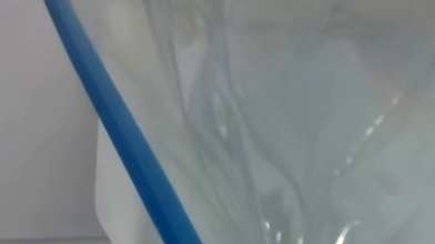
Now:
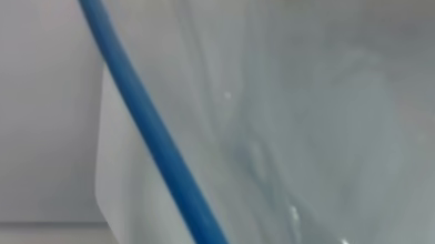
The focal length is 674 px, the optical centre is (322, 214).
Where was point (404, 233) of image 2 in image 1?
[398, 237]
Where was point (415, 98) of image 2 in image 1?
[404, 102]
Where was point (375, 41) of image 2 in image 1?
[363, 47]
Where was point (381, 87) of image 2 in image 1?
[370, 92]
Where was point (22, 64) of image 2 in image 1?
[18, 82]
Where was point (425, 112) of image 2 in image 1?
[414, 116]
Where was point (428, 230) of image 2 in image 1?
[422, 233]
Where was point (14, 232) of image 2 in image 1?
out of view
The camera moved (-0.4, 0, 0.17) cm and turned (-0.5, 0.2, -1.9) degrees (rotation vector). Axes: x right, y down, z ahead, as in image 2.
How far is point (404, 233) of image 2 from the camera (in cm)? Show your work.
In image 1: (398, 237)
Lens distortion: small
With the camera's turn undone = (398, 237) rotated by (0.5, -0.2, 1.9) degrees = (395, 234)
Disparity in x = 395 − 404 = -9 px, too small to triangulate
Estimated depth ≈ 29.7 cm
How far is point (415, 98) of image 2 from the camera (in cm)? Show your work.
In image 1: (404, 102)
Lens distortion: small
With the camera's turn undone = (404, 102) rotated by (0.5, -0.2, 1.9) degrees = (406, 99)
Disparity in x = 406 − 415 = -9 px, too small to triangulate
Estimated depth ≈ 29.3 cm
